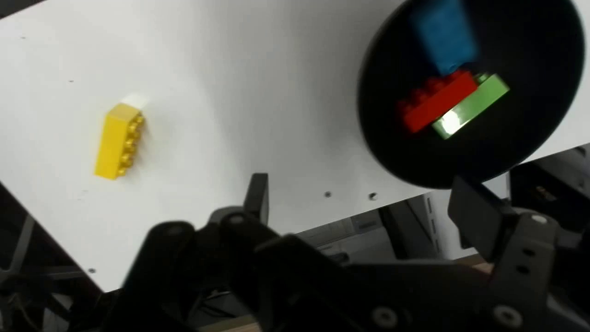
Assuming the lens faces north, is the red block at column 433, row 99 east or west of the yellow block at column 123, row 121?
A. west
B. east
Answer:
B
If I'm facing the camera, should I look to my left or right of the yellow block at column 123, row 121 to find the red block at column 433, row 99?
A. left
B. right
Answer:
A
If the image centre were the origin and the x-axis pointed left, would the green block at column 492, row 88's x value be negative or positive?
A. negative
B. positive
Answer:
A
